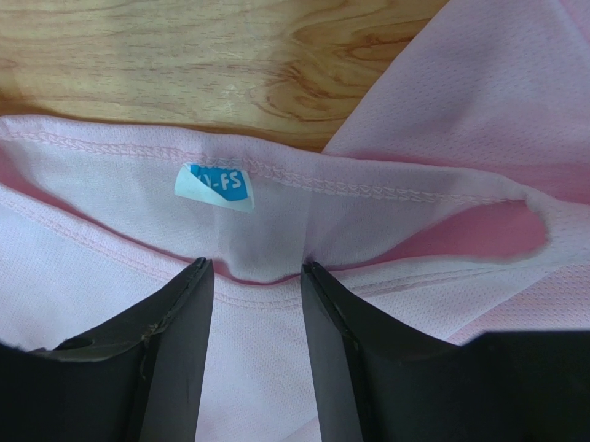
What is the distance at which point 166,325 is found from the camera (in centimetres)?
8.2

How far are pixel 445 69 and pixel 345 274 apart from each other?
0.239 feet

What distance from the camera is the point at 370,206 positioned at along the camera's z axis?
126mm

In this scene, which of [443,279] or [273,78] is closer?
[273,78]

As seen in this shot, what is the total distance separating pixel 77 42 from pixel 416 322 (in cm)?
14.7

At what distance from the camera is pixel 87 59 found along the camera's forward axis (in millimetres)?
117

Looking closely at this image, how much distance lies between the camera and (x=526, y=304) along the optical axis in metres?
0.139

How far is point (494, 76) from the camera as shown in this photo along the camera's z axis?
0.331 feet

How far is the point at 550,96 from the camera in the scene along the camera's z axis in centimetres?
10.1

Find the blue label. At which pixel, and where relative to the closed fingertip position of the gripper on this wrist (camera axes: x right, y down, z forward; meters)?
(214, 186), offset (-0.012, -0.028, -0.017)

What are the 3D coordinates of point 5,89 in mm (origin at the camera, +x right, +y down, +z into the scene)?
(-101, -46, 128)

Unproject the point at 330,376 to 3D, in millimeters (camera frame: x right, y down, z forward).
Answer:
(8, 35, 89)

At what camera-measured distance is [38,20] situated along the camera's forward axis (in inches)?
4.38

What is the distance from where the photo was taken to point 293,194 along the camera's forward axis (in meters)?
0.129

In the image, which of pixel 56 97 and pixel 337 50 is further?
pixel 56 97

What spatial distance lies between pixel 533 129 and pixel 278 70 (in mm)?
68

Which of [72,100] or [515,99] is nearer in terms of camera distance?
[515,99]

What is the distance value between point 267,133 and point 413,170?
45 mm
